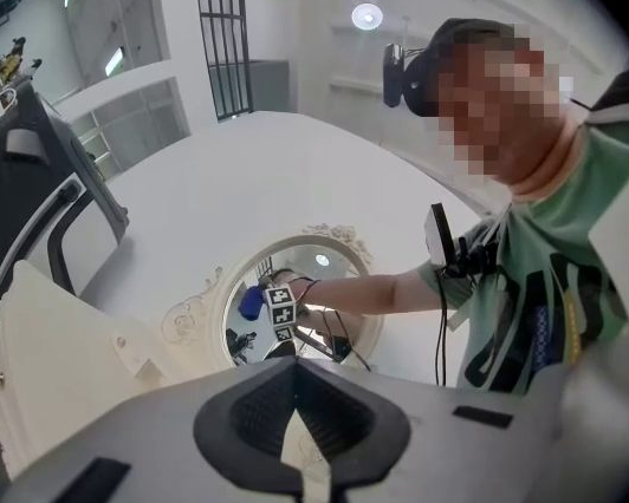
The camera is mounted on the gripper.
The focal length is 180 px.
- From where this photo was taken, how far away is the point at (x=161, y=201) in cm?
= 87.1
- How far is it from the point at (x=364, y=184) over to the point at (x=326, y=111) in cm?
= 444.8
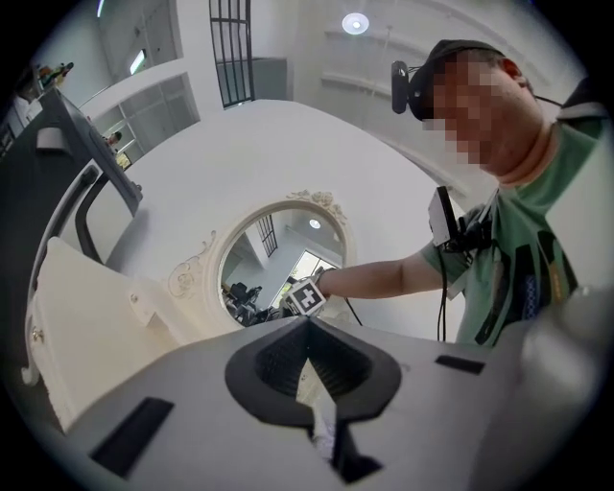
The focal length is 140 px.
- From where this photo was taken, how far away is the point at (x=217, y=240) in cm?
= 52.8
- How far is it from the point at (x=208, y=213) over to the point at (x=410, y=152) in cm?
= 531.5
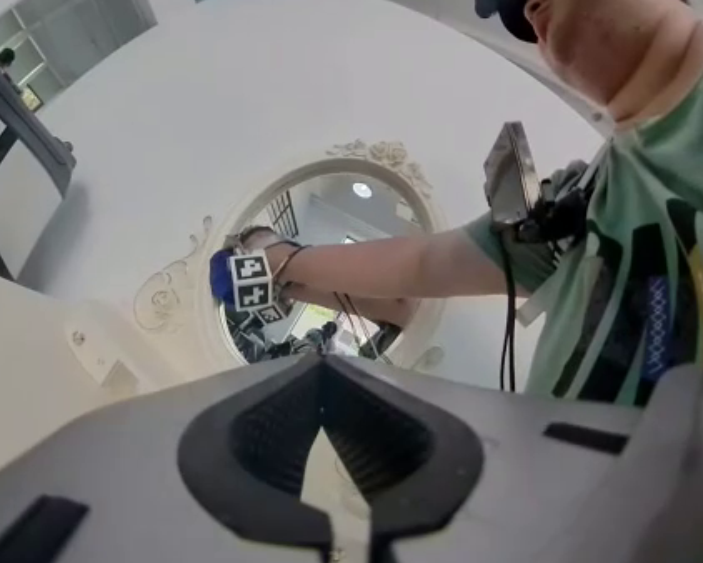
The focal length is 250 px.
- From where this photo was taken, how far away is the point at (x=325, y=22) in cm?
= 96.6
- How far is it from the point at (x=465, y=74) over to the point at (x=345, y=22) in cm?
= 78.7
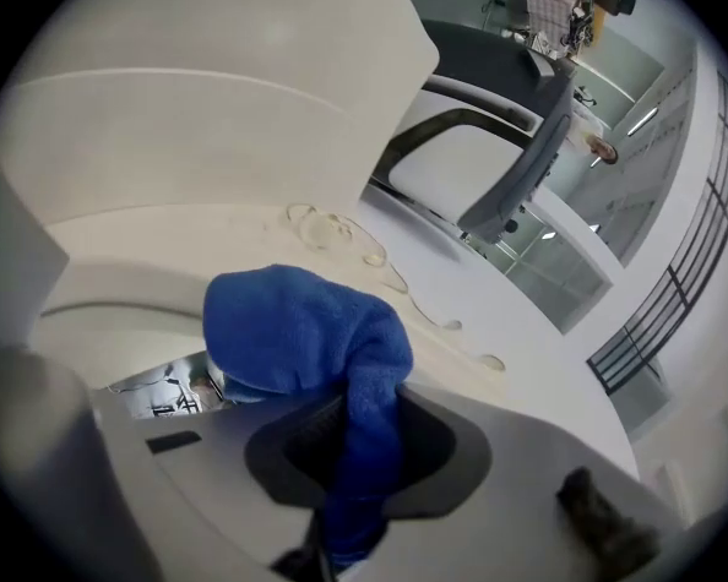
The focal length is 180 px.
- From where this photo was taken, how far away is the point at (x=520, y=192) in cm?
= 36.4
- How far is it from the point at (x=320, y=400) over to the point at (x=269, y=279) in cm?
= 6.2
